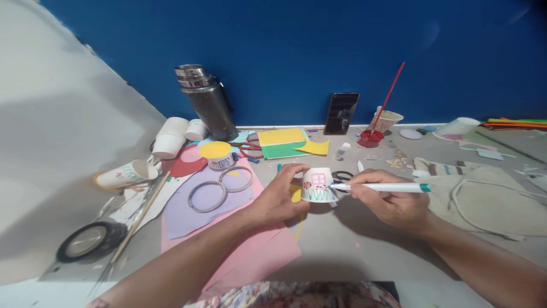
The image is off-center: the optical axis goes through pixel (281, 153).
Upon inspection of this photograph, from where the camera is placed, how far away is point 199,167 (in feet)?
1.173

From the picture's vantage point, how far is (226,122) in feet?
1.256

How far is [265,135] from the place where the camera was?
44.4 centimetres

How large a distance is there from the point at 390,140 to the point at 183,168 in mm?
635

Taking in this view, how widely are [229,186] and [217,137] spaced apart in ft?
0.719

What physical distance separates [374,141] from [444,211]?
0.253m

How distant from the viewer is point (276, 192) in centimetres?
21.2

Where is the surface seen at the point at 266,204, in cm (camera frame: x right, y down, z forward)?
(-2.4, 10.5, 20.9)

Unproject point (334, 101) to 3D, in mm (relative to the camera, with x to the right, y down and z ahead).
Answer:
(156, -200, 392)

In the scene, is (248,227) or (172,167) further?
(172,167)

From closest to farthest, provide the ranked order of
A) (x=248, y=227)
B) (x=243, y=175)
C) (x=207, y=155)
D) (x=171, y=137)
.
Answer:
(x=248, y=227) → (x=207, y=155) → (x=243, y=175) → (x=171, y=137)

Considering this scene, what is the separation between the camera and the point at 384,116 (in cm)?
43.4

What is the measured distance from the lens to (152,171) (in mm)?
351

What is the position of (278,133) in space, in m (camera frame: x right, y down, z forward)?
(-0.010, -0.089, 0.453)

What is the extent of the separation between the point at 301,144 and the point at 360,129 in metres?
0.248

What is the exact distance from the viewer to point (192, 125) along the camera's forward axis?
0.418 meters

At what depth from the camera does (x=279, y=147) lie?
0.407 m

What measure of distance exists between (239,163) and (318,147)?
0.238 meters

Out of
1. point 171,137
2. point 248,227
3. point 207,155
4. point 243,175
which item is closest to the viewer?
point 248,227

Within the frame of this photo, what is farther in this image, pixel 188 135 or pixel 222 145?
pixel 188 135

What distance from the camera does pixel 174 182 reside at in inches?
13.22

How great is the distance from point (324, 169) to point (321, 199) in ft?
0.227

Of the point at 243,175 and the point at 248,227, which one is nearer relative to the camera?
the point at 248,227
